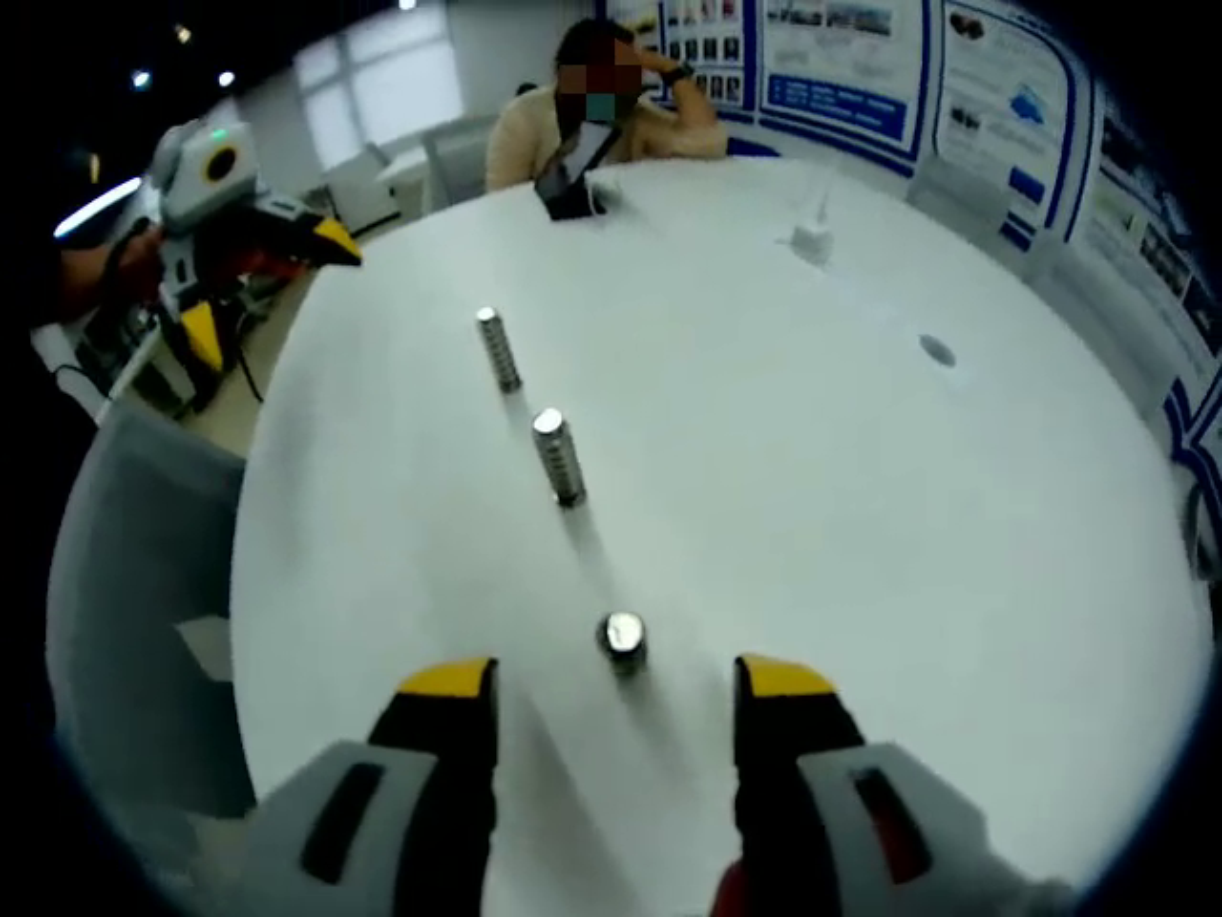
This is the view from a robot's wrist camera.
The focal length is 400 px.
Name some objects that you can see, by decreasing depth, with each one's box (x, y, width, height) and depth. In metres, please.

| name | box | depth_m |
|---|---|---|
| silver metal bolt | [475, 308, 46, 86] | 0.207 |
| silver metal bolt | [533, 409, 53, 99] | 0.156 |
| silver metal bolt | [596, 611, 51, 65] | 0.107 |

